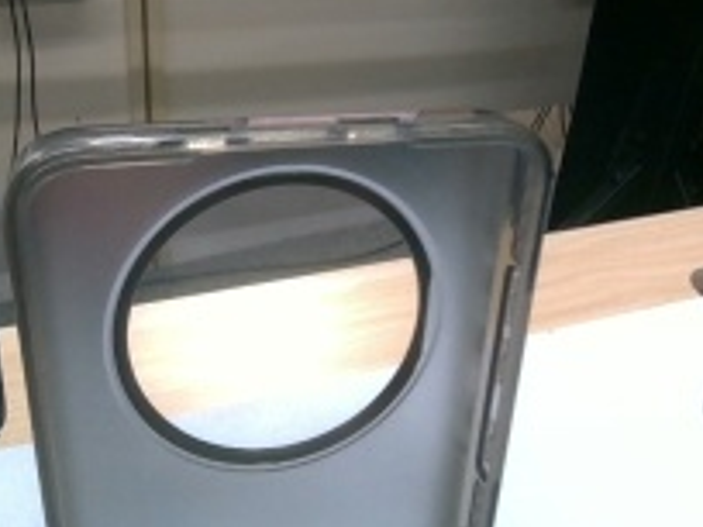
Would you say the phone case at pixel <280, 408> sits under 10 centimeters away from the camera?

no

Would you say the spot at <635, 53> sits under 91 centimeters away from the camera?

no

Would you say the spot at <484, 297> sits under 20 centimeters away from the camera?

yes

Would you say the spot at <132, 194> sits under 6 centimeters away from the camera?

no

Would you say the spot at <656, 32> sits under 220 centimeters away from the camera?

yes

